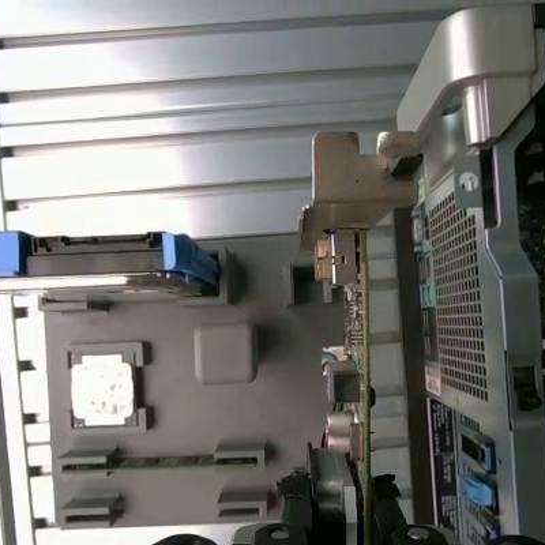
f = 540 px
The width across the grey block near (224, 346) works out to 29 millimeters.
